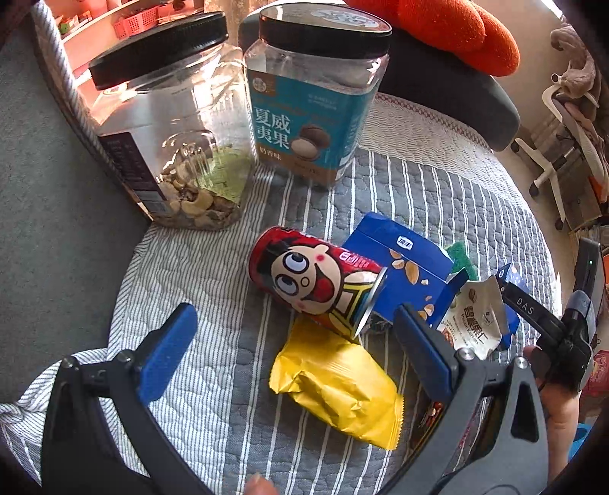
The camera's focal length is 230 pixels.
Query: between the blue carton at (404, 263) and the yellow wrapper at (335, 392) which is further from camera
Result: The blue carton
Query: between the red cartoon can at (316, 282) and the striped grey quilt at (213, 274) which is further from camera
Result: The striped grey quilt
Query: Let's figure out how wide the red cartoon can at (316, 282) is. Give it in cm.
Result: 4.7 centimeters
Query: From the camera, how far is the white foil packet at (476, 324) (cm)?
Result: 15.0 centimeters
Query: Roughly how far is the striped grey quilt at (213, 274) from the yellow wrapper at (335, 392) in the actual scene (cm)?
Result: 13.1 centimeters
